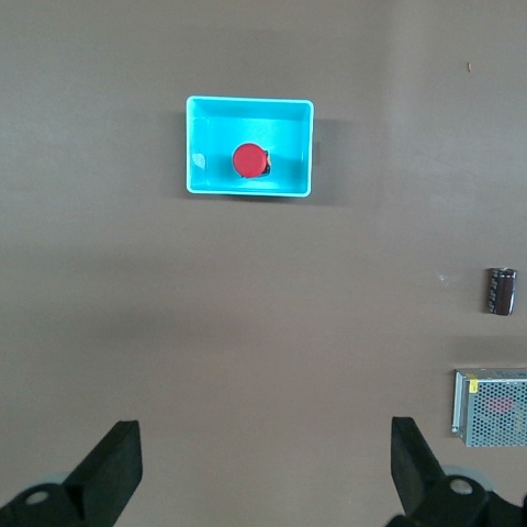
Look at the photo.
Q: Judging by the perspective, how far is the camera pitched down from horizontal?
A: 81 degrees.
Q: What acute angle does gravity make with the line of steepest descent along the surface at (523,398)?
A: 88 degrees.
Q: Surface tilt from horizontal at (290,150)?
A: 2 degrees.
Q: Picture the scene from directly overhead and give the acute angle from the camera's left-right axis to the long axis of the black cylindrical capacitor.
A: 88 degrees.
